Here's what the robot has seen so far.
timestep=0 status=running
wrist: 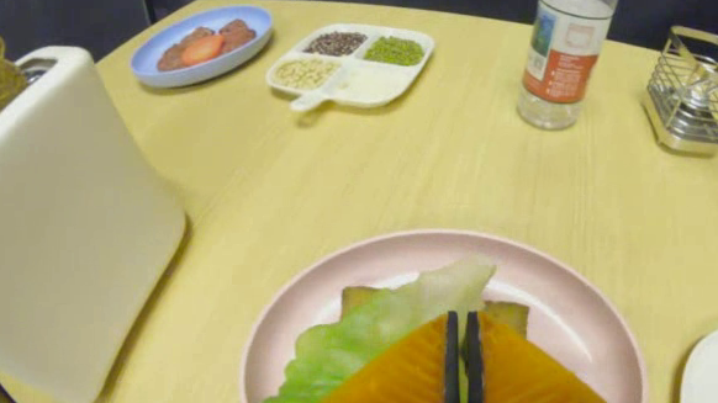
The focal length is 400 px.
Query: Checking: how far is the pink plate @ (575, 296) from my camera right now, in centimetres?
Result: 19.2 cm
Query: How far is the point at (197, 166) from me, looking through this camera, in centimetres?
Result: 34.3 cm
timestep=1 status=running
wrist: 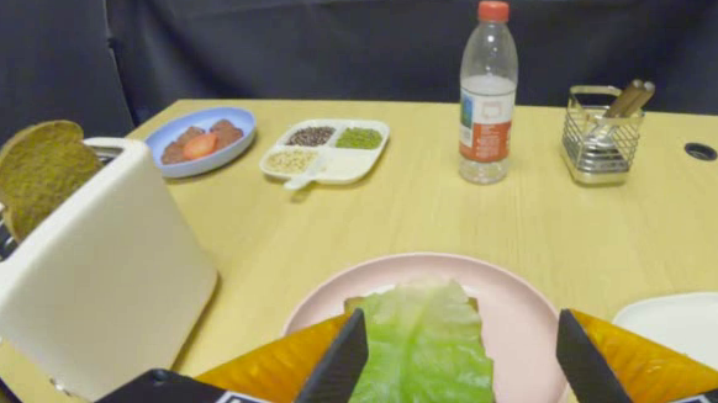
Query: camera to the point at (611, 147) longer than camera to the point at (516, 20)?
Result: nope
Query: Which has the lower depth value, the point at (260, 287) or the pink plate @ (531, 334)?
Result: the pink plate @ (531, 334)
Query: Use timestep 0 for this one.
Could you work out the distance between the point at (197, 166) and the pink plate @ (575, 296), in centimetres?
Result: 32.0 cm
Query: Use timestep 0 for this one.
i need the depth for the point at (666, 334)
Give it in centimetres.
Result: 18.4 cm
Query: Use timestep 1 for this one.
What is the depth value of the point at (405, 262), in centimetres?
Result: 33.0 cm
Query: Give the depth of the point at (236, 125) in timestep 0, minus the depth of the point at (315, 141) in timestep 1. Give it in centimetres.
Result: -19.2 cm
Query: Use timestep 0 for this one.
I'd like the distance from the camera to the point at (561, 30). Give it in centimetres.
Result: 24.7 cm
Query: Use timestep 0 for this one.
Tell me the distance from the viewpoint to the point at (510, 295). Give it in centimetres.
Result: 21.2 cm
